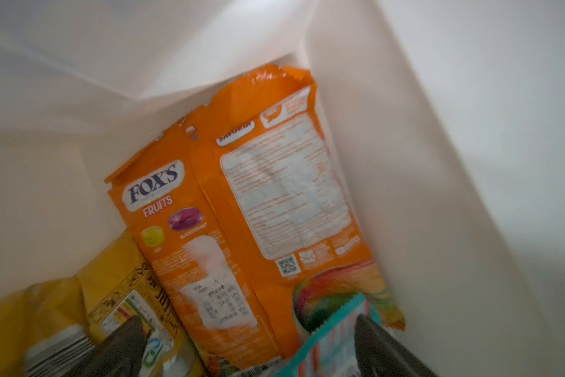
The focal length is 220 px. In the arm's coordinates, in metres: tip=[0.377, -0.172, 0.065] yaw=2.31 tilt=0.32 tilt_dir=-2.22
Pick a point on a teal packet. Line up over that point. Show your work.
Teal packet: pixel (321, 372)
Spot straight below the gripper: (252, 281)
Error right in the picture ≈ 0.035 m
Error up in the picture ≈ -0.034 m
Picture right, in the arm's axes = (cos(yaw), sin(yaw)) = (cos(2.31), sin(2.31)) = (-0.674, 0.739)
Picture up, in the arm's axes = (-sin(yaw), cos(yaw)) = (-0.739, -0.674)
Move = error right × picture right + error up × picture up = 0.035 × (-0.674, 0.739) + (-0.034) × (-0.739, -0.674) = (0.002, 0.049) m
Target = tip + move = (0.377, -0.172) + (0.002, 0.049) = (0.379, -0.123) m
Distance to move = √(0.002² + 0.049²) = 0.049 m
Lined up to begin with (within 0.02 m)? 0.049 ≥ 0.02, so no
